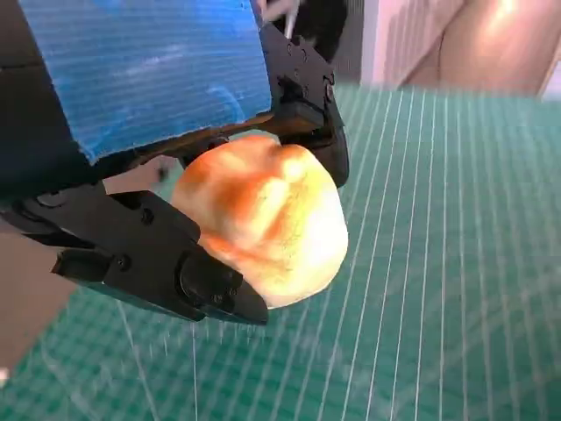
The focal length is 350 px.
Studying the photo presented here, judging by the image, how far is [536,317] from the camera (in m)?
0.164

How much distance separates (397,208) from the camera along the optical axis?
22.1cm

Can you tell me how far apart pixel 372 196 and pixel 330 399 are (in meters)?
0.130

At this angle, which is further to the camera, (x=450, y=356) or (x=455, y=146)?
(x=455, y=146)

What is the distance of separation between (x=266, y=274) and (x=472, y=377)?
10.3 centimetres

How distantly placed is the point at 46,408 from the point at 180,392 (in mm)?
62

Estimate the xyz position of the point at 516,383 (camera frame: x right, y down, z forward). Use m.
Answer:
(0.101, 0.073, 0.145)

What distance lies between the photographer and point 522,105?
0.937ft

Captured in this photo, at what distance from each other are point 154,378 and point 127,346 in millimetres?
24

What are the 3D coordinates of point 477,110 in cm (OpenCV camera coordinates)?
(16.7, -8.7, 28.8)

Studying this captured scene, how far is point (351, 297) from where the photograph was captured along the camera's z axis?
0.594 ft

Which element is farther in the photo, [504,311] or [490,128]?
[490,128]

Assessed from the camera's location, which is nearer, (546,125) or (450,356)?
(450,356)

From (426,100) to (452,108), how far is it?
0.079 feet

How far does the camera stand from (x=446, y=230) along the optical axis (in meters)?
0.205

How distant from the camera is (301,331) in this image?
0.561 ft

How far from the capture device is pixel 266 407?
0.149 metres

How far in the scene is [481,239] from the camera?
0.649 ft

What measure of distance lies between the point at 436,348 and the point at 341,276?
5.7 cm

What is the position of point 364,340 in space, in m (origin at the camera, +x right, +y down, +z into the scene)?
(0.041, 0.061, 0.164)

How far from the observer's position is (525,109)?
0.926ft
